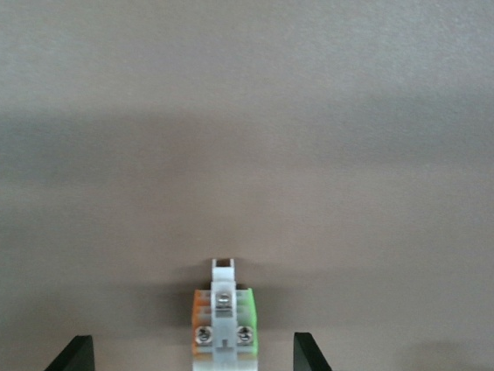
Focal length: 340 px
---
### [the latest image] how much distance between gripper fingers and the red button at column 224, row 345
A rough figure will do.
2 centimetres

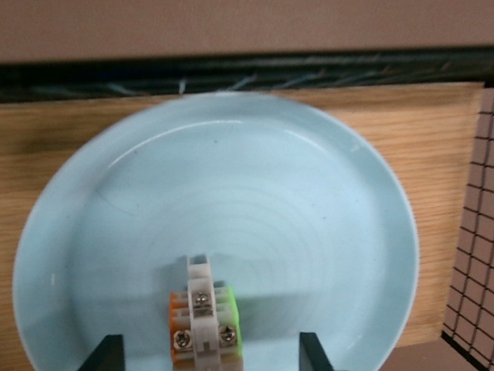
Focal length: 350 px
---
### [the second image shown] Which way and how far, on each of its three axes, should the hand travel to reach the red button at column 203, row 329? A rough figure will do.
0 centimetres left, 2 centimetres up and 2 centimetres back

